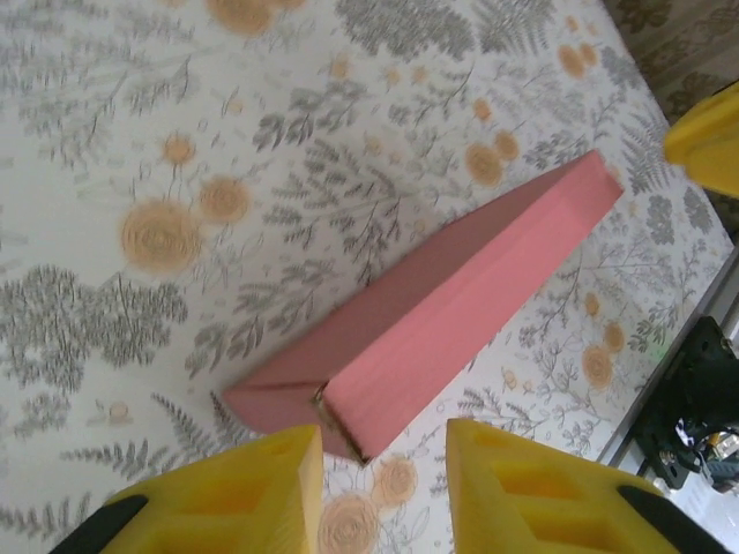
Q: Guess how far point [689, 173] is from the lens. In inches, please. Digits only.
A: 7.6
Q: how much deeper in the frame is point [270, 236] than point [124, 466]
In inches, please. Digits only.
A: 2.5
Q: What's the depth of point [607, 530] in this frame (inches)? Digits only.
A: 2.2
Q: point [702, 425] further than 39 inches from cam
A: No.
Q: Estimate the camera's range to point [40, 34]. In inches, please. Digits only.
A: 9.3
Q: In this picture, how far from the camera is point [44, 343] (inches)? Digits only.
A: 8.2
Q: How much is the distance from point [607, 530] to point [270, 236] (inches)? Digits only.
A: 9.6
